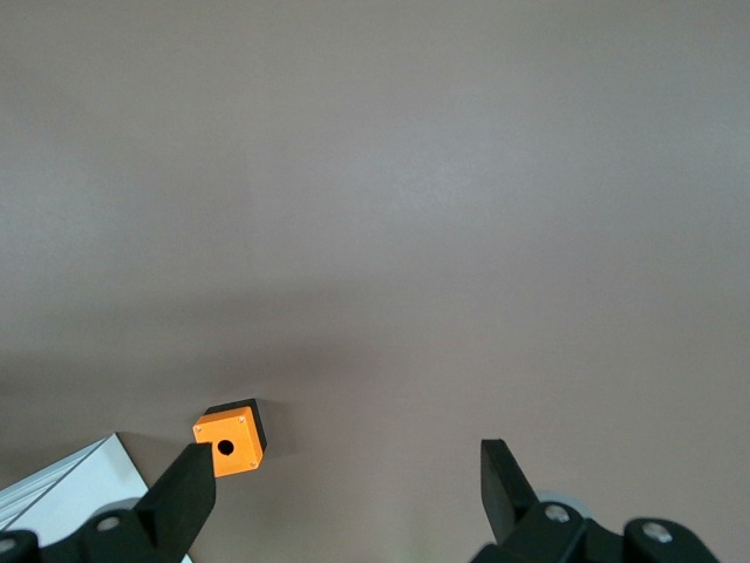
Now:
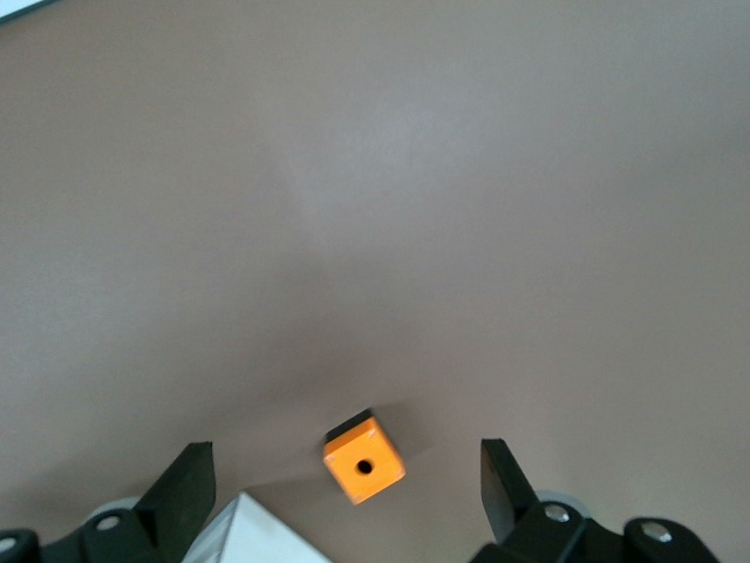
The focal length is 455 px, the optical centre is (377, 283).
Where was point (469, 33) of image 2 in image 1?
[445, 107]
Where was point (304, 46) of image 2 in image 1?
[301, 69]
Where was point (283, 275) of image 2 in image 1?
[217, 255]
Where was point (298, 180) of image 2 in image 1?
[258, 178]
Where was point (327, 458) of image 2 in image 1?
[194, 427]
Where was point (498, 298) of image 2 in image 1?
[399, 341]
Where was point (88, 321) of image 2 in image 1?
[34, 235]
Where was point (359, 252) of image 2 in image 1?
[289, 259]
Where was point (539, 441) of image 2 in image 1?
[396, 483]
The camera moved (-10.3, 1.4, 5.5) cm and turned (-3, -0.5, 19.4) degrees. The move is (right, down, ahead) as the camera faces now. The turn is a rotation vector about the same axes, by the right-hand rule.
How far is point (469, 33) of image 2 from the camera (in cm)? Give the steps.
In image 1: (445, 107)
Lens distortion: small
With the camera's turn undone = (445, 107) rotated by (3, 0.5, -19.4) degrees = (383, 66)
Parallax in x = 383 − 469 = -86 px
Pixels from centre = 383 − 377 = 6 px
Depth = (focal length × move right − pixels from centre × move ahead) / parallax = (455 × (-10.3) − 6 × 5.5) / (-86) = (-4686.5 − 33) / (-86) = -4719.5 / (-86) = 54.9 cm
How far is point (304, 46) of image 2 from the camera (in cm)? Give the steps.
In image 1: (301, 69)
Lens distortion: small
With the camera's turn undone = (301, 69) rotated by (3, 0.5, -19.4) degrees = (231, 78)
Parallax in x = 231 − 304 = -73 px
Pixels from centre = 231 − 377 = -146 px
Depth = (focal length × move right − pixels from centre × move ahead) / parallax = (455 × (-10.3) − (-146) × 5.5) / (-73) = (-4686.5 − (-803)) / (-73) = -3883.5 / (-73) = 53.2 cm
